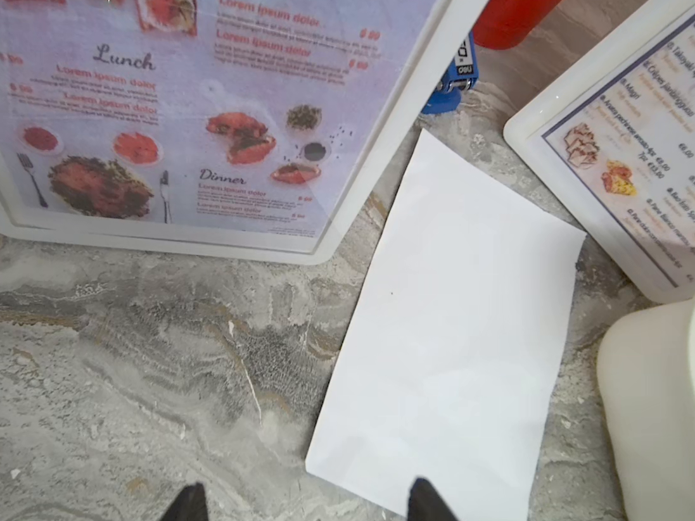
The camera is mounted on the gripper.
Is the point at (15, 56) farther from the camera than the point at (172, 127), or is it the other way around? point at (172, 127)
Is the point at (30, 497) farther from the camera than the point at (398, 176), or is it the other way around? point at (398, 176)
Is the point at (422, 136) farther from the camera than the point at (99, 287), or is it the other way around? point at (422, 136)
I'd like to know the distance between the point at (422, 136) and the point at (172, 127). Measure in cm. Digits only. 18.6
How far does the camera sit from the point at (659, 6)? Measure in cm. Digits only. 23.3
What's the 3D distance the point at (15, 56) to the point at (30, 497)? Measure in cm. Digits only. 16.8
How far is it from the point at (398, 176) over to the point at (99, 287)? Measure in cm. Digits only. 18.4
